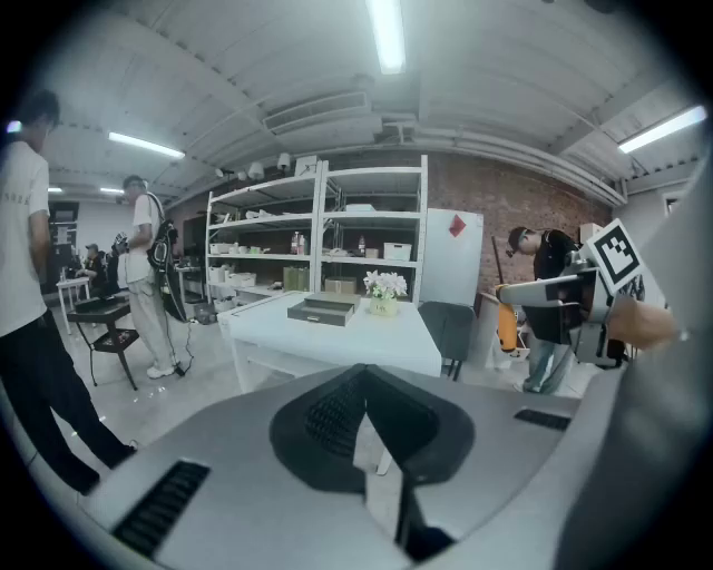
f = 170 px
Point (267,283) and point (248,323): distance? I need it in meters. Roughly 1.98 m.
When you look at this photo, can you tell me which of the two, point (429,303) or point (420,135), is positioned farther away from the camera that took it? That's point (420,135).
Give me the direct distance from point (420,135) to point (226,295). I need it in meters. Best guess: 4.03 m.
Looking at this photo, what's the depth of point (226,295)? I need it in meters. 2.77 m or so.
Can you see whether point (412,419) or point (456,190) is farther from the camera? I think point (456,190).
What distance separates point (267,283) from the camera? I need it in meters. Approximately 2.27 m.
